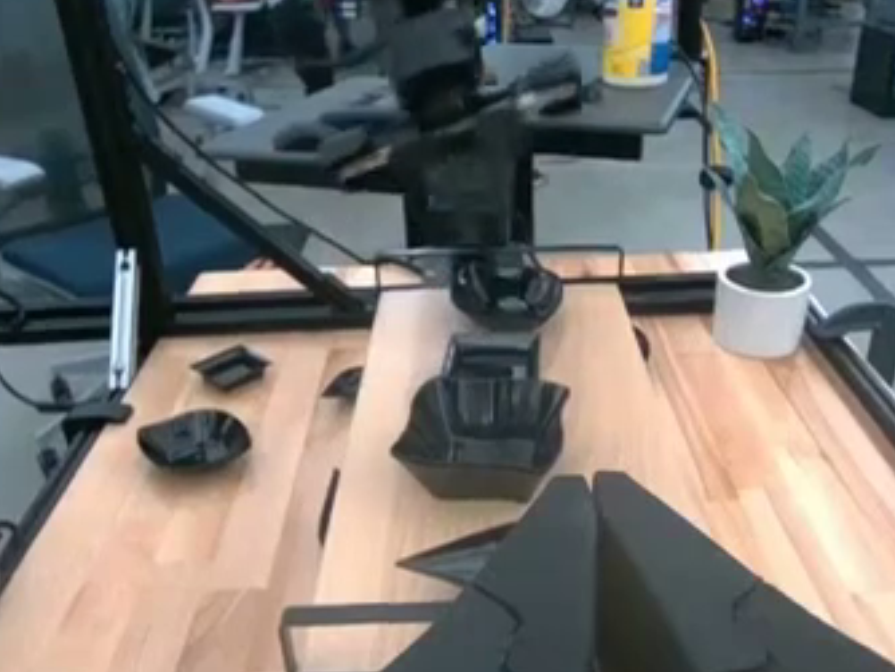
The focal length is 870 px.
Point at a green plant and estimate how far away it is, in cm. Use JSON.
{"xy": [781, 199], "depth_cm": 82.4}
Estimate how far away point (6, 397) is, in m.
2.413
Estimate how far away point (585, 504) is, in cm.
9.4
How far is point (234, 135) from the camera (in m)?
1.477
